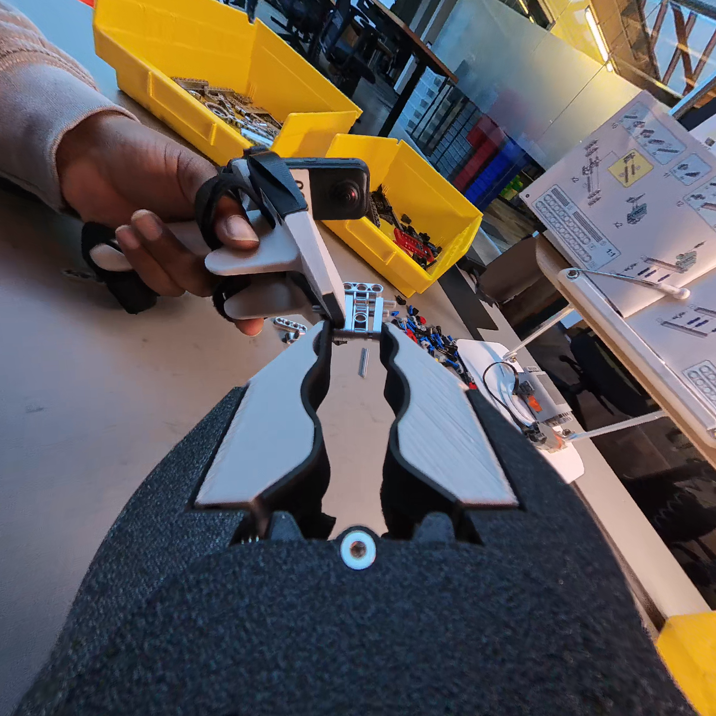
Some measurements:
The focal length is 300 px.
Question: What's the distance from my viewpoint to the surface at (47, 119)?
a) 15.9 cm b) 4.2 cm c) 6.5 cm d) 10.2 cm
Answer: a) 15.9 cm

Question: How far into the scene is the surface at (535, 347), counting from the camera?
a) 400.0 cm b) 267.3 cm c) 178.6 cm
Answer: b) 267.3 cm

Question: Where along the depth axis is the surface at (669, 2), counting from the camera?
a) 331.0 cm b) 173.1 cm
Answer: a) 331.0 cm

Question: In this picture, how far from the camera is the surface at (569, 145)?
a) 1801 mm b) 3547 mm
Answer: b) 3547 mm

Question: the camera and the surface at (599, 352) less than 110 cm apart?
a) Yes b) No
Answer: b) No

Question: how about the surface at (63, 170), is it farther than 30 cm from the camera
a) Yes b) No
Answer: b) No

